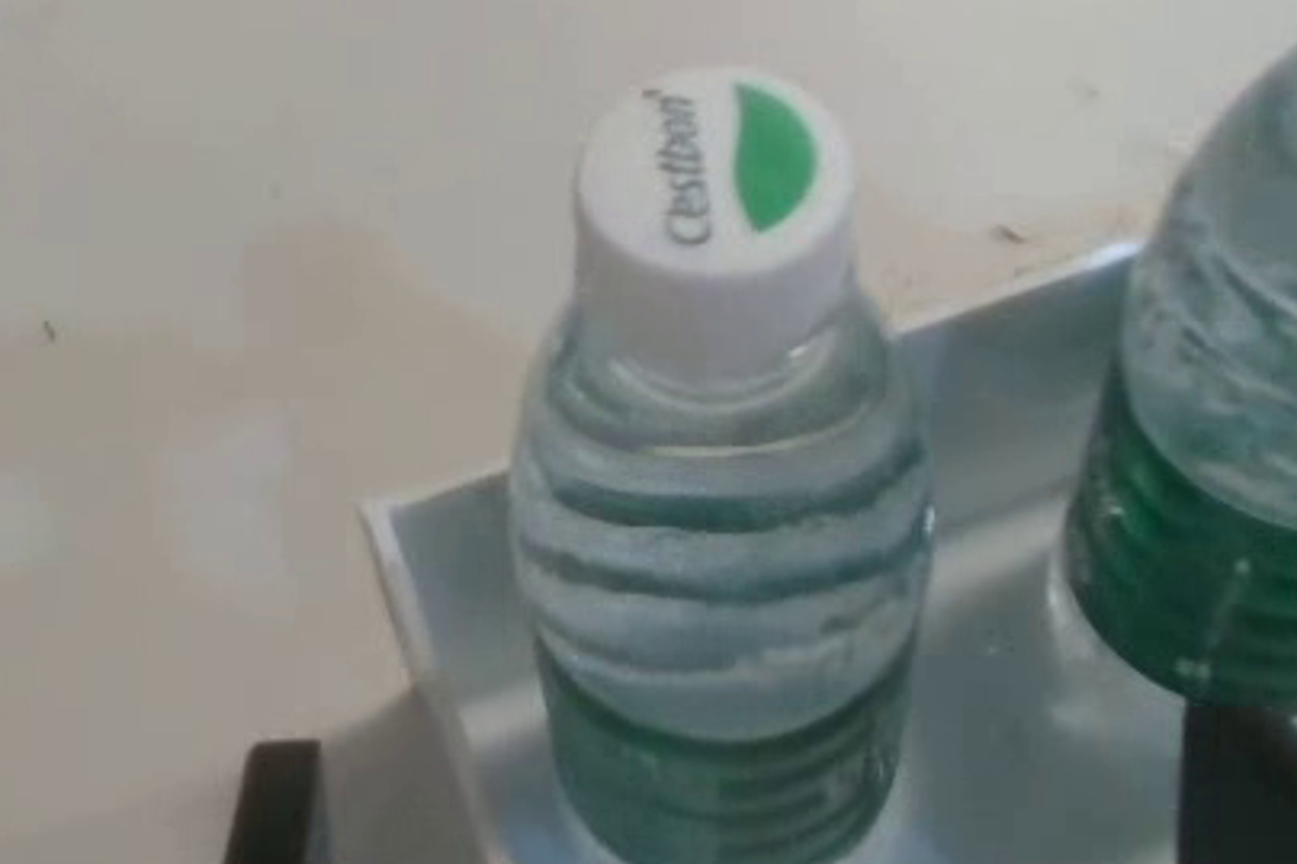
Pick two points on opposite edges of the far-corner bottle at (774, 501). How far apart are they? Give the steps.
Real size ~ 5.9 cm
Endpoints: (508, 501), (932, 501)
Size in pixels = 932 - 508 = 424 px
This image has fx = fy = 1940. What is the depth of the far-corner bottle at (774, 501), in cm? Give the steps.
Distance = focal length * real size / size in pixels = 1940 * 5.9 / 424 = 27.0 cm
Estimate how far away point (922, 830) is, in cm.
36.5
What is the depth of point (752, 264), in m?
0.222
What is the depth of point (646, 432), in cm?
24.7
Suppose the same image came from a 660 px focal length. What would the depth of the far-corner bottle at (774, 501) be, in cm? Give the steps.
Distance = focal length * real size / size in pixels = 660 * 5.9 / 424 = 9.2 cm
